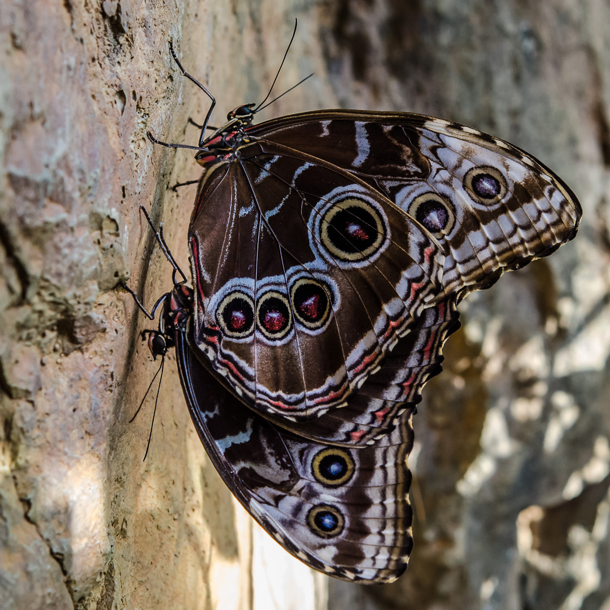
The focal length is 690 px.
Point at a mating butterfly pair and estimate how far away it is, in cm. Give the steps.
Location: (340, 309)
Endpoints: (270, 534), (399, 113)
Span in the image = √((399 − 270)² + (534 − 113)²) = 440 px
Actual span ≈ 8.1 cm
Depth = focal length × actual span / span in the image = 690 × 8.1 / 440 = 12.7 cm
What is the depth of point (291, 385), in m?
0.123
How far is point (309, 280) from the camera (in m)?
0.129
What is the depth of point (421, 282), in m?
0.127
